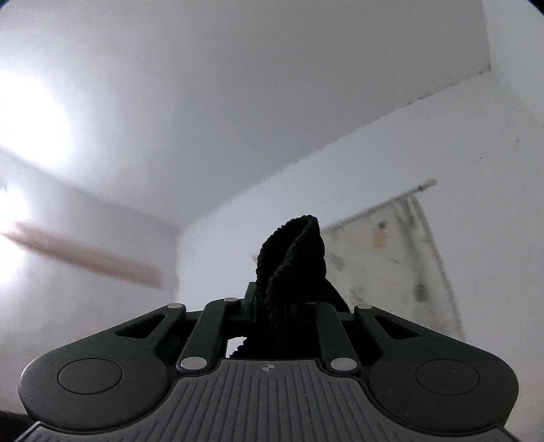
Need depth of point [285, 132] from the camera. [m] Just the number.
1.39
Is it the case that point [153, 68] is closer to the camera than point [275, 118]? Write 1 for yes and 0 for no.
1
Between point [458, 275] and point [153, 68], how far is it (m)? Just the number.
1.66
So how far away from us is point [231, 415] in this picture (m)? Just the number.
0.04
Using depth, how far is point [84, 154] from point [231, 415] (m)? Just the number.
1.85
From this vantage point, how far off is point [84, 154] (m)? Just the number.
1.34
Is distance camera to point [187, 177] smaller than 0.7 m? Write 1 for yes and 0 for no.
0
